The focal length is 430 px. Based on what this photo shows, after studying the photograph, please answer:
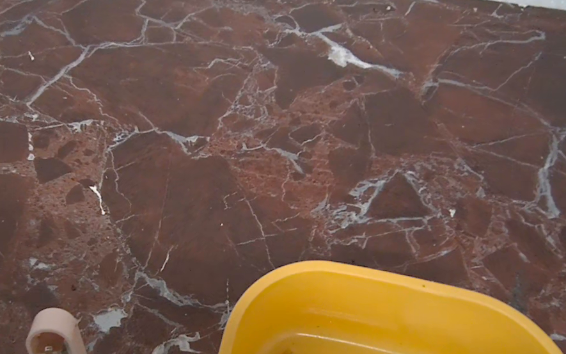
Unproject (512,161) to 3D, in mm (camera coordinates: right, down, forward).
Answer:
(171, -6, 374)

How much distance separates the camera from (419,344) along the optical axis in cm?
25.8

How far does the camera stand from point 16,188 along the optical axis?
1.001 feet

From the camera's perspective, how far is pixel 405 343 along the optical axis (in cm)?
26.1

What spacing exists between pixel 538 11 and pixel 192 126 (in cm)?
34.8

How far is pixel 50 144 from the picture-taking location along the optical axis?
0.33 m

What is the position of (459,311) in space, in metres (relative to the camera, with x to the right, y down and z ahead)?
(0.088, 0.066, 0.231)

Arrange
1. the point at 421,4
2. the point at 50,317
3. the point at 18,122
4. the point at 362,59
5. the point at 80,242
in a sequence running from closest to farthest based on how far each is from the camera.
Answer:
the point at 50,317, the point at 80,242, the point at 18,122, the point at 362,59, the point at 421,4

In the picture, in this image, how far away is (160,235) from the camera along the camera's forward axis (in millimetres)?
298

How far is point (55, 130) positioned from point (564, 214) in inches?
15.39

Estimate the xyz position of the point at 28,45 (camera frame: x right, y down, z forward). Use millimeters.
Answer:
(-238, -114, 394)

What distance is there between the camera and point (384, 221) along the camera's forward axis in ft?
1.08

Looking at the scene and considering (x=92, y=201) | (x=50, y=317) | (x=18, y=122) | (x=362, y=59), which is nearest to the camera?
(x=50, y=317)

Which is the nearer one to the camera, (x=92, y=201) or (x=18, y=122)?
(x=92, y=201)

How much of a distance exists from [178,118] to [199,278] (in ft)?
0.45

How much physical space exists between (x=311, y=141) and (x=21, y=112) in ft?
0.80

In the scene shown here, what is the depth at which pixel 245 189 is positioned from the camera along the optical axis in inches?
12.97

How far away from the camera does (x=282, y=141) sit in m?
0.36

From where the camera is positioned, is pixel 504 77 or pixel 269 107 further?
pixel 504 77

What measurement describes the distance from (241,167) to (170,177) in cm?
5.5

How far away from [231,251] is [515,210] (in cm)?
20.9

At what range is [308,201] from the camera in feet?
1.08
